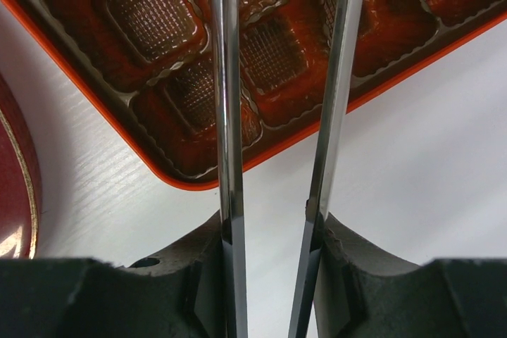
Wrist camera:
I'm aiming for the orange compartment box at pixel <129, 46>: left or right from here? Answer in JSON.

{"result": "left"}

How far does the TCP still need to travel forward to reach the level of the orange compartment box at pixel <129, 46>? (Unit: centimeters) Answer in JSON.

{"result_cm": 5.7}

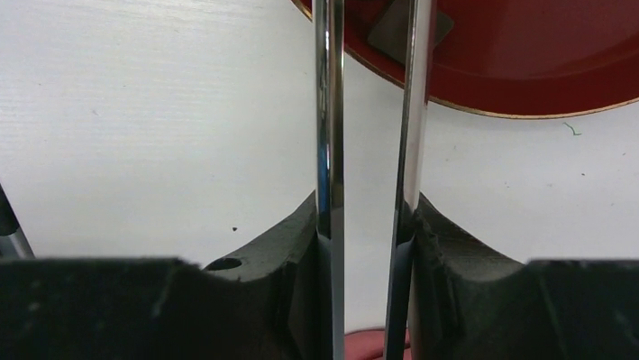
I'm aiming for the red plate at pixel <598, 13>: left or right from here? Answer in JSON.

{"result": "right"}

How far does the TCP still need to travel forward to reach the level of the red plate at pixel <598, 13>? (Unit: centimeters) Answer in JSON.

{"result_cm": 8.8}

